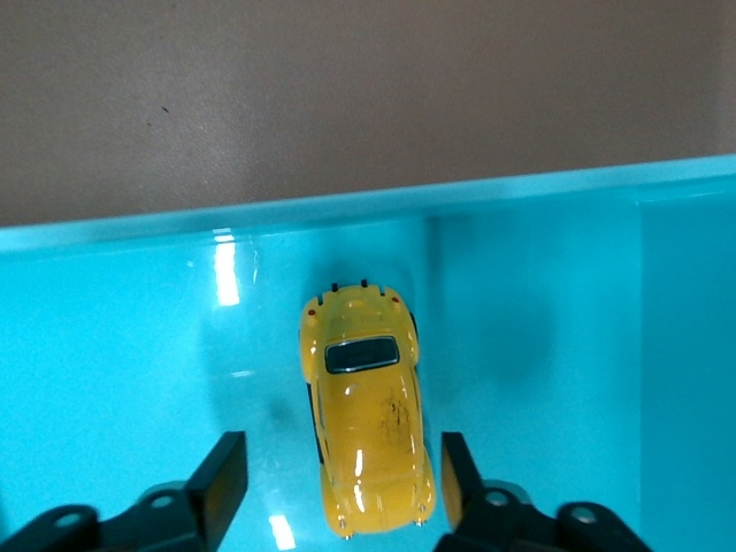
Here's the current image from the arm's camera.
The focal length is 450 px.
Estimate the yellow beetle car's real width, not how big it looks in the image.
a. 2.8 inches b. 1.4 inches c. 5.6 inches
b
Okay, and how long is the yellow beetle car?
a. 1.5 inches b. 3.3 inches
b
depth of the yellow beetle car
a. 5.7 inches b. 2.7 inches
a
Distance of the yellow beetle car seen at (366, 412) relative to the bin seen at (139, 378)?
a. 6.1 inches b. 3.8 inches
b
